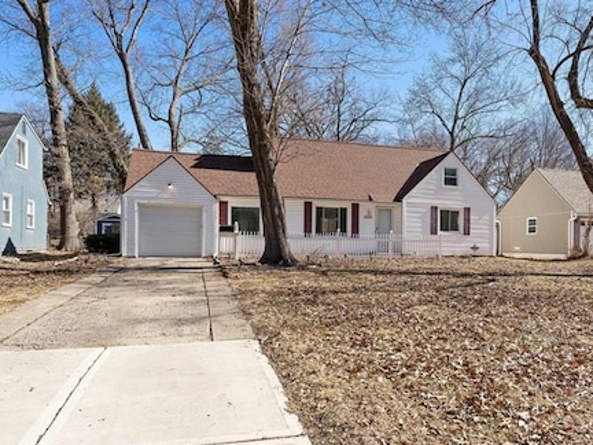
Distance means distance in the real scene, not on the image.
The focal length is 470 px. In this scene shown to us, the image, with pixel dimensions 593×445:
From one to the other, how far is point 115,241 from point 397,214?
12546 mm

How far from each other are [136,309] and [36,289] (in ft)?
11.3

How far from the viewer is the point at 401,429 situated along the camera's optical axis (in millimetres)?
3290

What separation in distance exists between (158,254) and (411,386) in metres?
16.5

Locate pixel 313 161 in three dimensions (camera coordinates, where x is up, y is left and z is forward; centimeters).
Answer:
(289, -87, 2244)

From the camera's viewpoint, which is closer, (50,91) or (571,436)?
(571,436)

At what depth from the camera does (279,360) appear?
191 inches

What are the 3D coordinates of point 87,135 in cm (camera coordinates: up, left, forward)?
(449, 1076, 2575)

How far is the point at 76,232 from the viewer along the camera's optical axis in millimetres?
22473

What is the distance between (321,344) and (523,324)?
284cm

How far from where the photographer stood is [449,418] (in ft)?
11.3

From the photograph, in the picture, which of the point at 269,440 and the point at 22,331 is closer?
the point at 269,440

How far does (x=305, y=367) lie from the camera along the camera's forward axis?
463 centimetres

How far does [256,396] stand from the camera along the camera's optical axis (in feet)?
12.9

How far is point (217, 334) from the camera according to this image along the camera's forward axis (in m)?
5.92

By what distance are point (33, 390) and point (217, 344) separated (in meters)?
1.87

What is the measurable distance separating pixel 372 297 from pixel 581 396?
4.71 meters

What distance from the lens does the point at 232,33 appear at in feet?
44.1

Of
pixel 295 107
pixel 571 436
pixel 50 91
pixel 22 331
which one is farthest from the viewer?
pixel 50 91

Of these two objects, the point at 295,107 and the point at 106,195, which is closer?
the point at 295,107

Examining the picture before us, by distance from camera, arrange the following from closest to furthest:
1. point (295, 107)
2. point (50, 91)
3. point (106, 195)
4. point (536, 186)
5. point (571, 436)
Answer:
1. point (571, 436)
2. point (295, 107)
3. point (50, 91)
4. point (536, 186)
5. point (106, 195)

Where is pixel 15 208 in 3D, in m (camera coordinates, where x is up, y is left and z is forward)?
(0.56, 11.42, 20.52)

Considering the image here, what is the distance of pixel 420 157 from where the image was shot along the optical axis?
24159 millimetres
